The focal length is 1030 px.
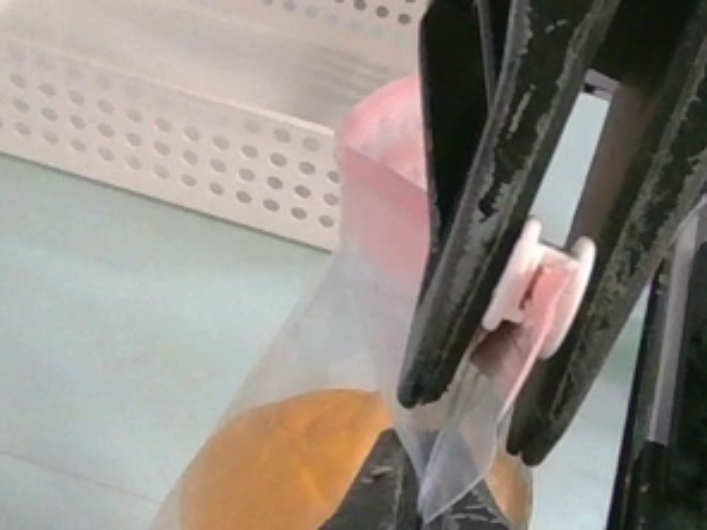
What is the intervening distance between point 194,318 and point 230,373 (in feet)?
0.124

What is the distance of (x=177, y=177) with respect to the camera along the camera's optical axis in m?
0.544

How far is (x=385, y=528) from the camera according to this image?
4.08 inches

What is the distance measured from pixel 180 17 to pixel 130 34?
4.0 centimetres

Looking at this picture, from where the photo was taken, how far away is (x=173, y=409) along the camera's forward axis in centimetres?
46.8

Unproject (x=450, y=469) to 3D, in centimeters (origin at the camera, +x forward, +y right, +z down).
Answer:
(12.1, 1.2, 2.4)

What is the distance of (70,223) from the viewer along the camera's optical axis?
53.9cm

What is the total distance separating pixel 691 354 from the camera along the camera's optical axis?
21.13 inches

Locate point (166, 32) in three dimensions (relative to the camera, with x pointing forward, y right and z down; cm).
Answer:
(67.7, -11.8, -14.7)

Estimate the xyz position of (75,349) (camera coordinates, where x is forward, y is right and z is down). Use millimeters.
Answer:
(482, -127, 40)

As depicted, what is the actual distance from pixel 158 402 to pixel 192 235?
0.111m

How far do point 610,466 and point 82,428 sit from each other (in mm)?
247

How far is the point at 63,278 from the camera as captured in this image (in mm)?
511

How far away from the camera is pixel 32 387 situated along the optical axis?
1.514ft

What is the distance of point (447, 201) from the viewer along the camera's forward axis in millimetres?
152

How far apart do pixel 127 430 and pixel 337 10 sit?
340 millimetres

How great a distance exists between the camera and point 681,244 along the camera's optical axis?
0.617 metres
